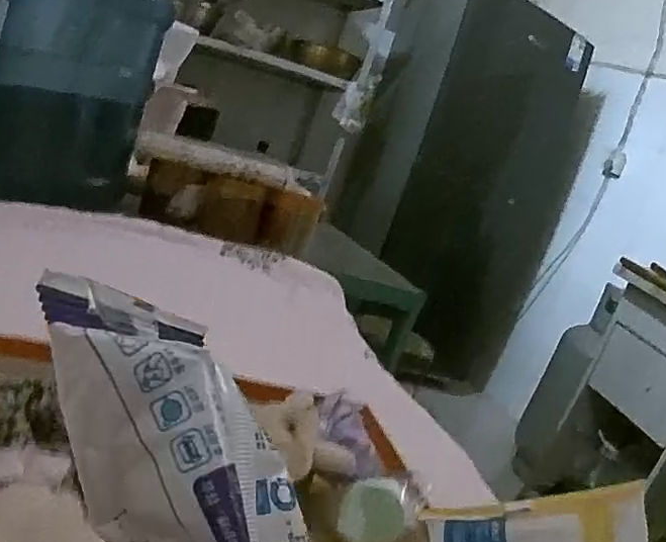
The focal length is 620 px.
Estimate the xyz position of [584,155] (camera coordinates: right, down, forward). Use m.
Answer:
(0.999, -0.503, 2.310)

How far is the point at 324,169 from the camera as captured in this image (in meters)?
2.200

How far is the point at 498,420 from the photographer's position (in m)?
2.262

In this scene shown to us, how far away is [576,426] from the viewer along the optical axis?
1.480 metres

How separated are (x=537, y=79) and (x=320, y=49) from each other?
2.466ft

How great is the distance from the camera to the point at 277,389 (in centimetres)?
44.0

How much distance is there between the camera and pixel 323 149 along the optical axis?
2247mm

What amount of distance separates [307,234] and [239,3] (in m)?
1.403

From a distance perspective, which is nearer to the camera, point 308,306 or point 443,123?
point 308,306

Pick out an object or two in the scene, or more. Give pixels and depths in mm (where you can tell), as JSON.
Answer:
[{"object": "dark fridge", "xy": [477, 157], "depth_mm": 2112}, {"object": "blue water jug", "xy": [73, 86]}]

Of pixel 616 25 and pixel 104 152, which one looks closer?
pixel 104 152

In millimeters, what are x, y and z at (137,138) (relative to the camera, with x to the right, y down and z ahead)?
(-301, -225, 955)

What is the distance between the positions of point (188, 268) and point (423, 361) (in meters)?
1.176

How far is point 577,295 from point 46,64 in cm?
196.0

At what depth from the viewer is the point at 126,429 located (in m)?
0.093

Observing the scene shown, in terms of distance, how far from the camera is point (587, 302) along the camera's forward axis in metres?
2.176

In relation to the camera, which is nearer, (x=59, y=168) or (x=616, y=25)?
(x=59, y=168)

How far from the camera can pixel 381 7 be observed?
80.63 inches
